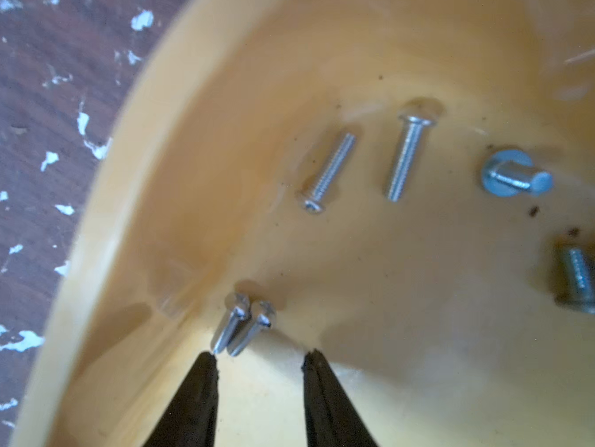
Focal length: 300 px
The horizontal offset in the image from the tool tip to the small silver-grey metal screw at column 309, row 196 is 1.6 cm right.
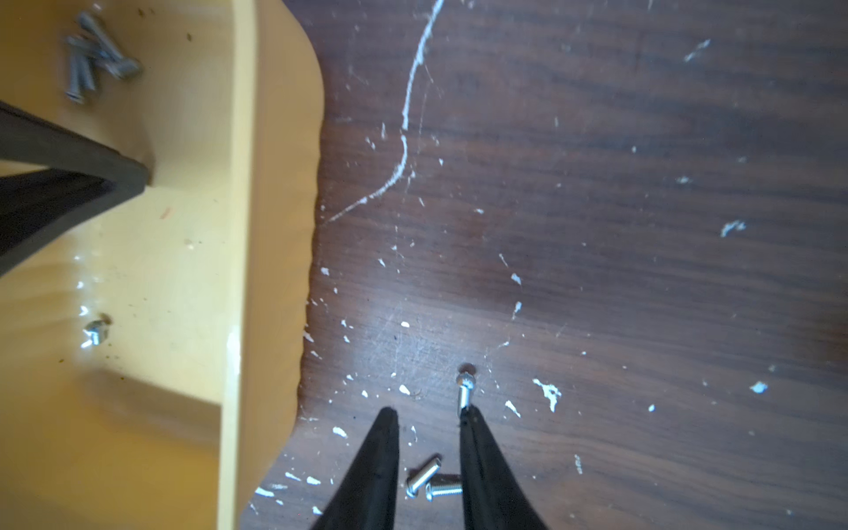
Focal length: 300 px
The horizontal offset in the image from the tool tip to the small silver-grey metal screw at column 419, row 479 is 0.3 cm left.
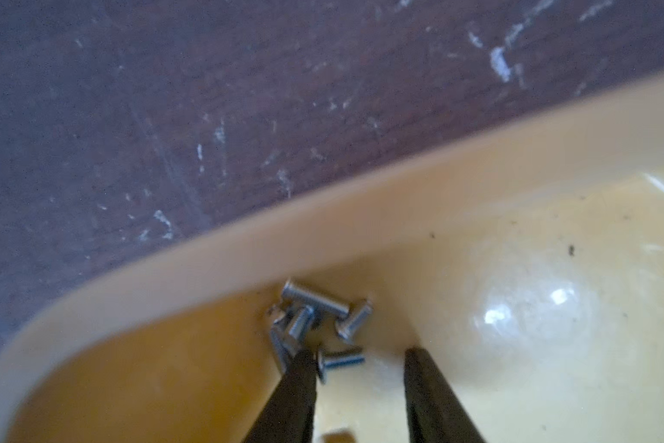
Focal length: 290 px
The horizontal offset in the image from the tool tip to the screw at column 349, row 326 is 0.2 cm left.
